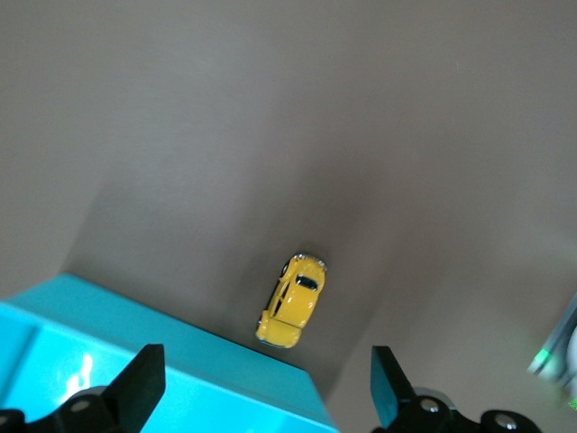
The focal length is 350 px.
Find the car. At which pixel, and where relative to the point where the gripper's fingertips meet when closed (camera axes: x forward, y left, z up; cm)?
[294, 299], offset (20.0, -1.3, -2.0)

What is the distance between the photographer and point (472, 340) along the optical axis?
442 millimetres

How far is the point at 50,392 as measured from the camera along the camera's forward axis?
0.381 metres

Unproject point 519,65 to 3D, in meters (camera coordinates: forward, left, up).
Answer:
(0.387, -0.256, 0.173)

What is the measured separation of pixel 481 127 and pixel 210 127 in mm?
301

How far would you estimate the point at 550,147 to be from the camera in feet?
1.344

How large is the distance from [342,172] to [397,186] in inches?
2.60

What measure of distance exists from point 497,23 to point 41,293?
1.741 feet

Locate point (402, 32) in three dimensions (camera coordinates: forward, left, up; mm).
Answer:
(364, -117, 197)

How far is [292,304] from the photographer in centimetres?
36.5

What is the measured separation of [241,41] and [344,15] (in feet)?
0.358

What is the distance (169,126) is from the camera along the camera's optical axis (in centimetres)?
34.8

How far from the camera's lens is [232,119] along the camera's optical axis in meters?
0.356

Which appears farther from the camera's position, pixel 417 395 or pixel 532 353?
pixel 532 353

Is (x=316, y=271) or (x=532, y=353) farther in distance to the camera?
(x=532, y=353)

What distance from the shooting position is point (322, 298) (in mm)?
404

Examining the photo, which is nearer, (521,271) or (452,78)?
(452,78)

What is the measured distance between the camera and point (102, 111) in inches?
13.29
